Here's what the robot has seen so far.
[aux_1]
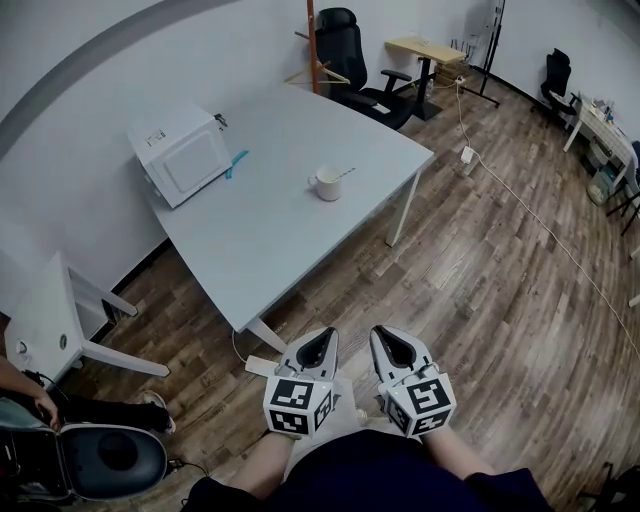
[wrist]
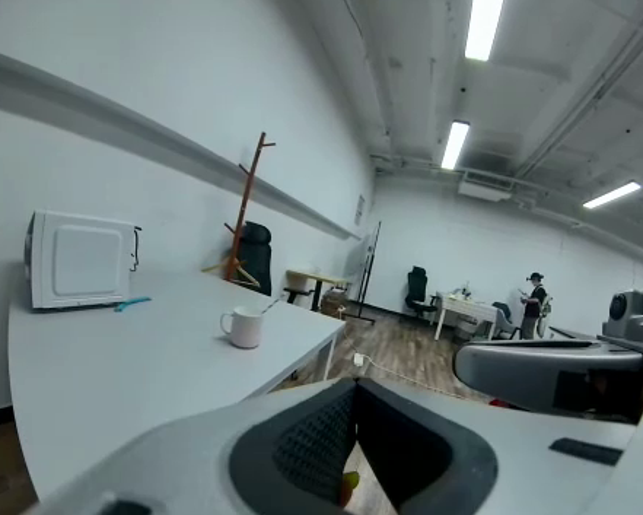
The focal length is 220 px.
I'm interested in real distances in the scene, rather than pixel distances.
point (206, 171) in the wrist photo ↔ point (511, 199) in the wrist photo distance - 5.41 metres
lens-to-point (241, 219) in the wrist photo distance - 1.42 metres
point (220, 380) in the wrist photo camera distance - 0.40 metres
